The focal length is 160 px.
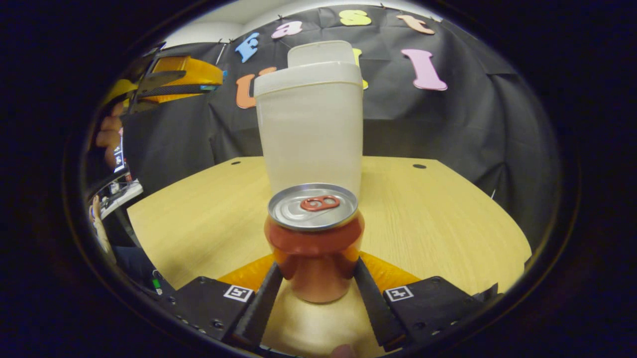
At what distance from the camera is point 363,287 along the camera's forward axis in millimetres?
89

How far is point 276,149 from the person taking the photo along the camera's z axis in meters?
0.287

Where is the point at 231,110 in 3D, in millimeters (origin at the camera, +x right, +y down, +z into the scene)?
(-603, -567, 835)

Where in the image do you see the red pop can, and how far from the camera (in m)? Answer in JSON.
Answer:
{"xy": [313, 238], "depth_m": 0.080}

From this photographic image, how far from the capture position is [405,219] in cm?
24.9

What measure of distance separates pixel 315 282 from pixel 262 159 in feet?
2.676

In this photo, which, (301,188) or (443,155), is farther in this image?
(443,155)

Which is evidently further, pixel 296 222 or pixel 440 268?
pixel 440 268

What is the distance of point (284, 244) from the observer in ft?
0.269

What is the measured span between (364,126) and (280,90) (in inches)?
20.10

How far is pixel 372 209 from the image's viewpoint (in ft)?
0.978

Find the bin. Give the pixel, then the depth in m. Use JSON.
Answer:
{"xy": [311, 134], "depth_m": 0.258}

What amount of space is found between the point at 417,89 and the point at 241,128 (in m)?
1.015

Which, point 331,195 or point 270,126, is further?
point 270,126

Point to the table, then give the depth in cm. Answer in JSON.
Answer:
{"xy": [438, 209], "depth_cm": 25.7}

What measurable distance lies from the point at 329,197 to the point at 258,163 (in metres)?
0.699

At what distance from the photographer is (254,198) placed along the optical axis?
1.202 ft

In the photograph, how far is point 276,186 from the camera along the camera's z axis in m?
0.325

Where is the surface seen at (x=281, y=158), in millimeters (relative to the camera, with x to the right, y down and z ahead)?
(-76, -56, 294)

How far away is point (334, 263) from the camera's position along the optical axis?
0.085m
